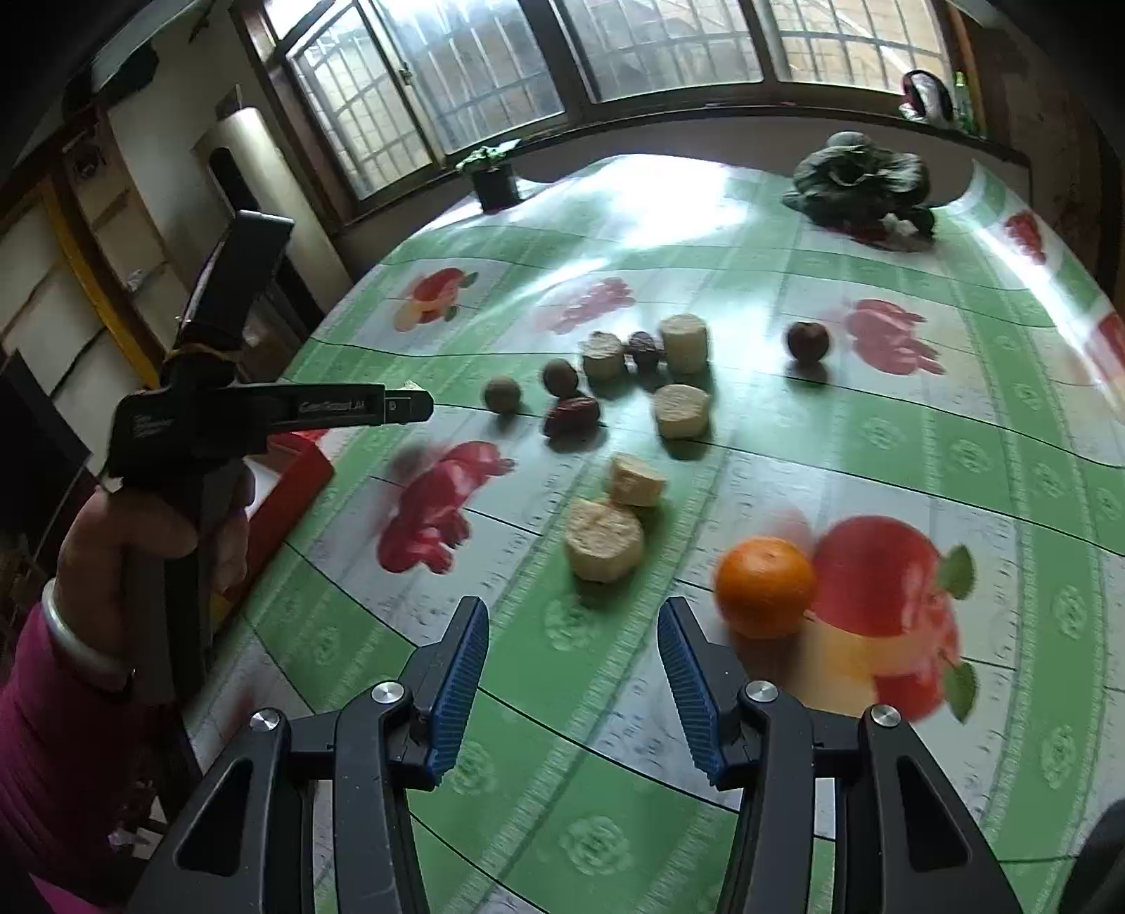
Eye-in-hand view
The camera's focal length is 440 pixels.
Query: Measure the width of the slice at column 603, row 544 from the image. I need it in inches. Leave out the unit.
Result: 1.1
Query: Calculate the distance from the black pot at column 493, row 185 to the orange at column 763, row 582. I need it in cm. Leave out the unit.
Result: 56.6
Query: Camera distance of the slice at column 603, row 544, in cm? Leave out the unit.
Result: 15.6
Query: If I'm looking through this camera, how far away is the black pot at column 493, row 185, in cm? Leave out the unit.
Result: 45.0
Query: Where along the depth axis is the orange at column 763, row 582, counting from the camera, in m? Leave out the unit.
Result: 0.116
